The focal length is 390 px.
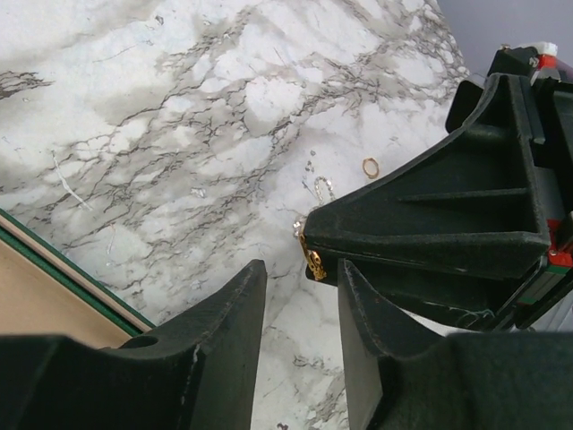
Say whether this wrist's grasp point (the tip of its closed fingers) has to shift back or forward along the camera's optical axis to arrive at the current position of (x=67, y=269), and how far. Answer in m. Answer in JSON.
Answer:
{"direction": "forward", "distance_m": 0.038}

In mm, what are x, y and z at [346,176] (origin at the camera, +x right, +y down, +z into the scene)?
(60, -38, 381)

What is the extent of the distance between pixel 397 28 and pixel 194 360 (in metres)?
0.538

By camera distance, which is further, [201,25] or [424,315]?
[201,25]

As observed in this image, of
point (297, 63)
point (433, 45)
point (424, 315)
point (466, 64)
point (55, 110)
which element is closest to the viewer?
point (424, 315)

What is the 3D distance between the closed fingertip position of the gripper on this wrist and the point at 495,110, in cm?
11.3

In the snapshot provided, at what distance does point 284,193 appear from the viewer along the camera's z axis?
338mm

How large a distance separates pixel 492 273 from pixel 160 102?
0.261m

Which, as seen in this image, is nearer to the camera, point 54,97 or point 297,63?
point 54,97

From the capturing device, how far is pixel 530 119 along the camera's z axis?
151 mm

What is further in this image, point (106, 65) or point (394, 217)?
point (106, 65)

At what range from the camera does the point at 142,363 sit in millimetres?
45

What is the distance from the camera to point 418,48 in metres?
0.516

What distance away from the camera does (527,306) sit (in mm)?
143

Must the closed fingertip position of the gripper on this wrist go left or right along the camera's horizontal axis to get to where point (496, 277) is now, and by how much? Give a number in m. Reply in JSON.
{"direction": "right", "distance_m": 0.068}

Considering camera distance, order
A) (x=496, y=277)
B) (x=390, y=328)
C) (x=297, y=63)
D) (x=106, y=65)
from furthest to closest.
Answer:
1. (x=297, y=63)
2. (x=106, y=65)
3. (x=496, y=277)
4. (x=390, y=328)

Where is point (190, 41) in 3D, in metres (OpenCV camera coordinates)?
(-0.079, -0.143, 0.329)

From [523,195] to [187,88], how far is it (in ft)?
0.868

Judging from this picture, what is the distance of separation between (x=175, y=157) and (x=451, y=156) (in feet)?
0.676

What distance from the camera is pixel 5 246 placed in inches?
7.25

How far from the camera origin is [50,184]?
0.819 feet

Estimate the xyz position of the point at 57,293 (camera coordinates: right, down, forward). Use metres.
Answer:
(-0.111, 0.038, 0.197)

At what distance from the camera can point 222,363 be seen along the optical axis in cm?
7.4

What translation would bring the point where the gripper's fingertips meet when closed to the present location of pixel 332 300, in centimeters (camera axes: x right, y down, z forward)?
(3.5, 5.4, 18.6)

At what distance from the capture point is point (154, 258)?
269 millimetres

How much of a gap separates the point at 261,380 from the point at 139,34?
0.277m

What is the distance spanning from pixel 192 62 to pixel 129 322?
219 mm
